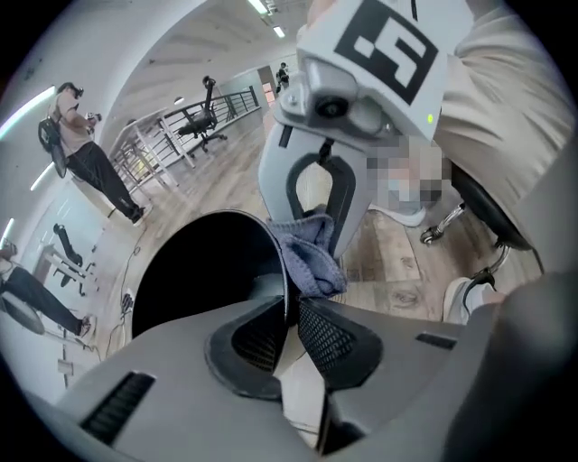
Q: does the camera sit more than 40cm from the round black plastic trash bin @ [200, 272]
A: Nope
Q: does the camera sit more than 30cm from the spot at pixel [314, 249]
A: Nope
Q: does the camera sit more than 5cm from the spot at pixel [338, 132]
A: Yep
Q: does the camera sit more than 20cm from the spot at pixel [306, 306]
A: Nope
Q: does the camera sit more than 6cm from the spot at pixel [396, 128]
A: Yep
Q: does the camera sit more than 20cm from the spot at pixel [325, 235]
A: Nope
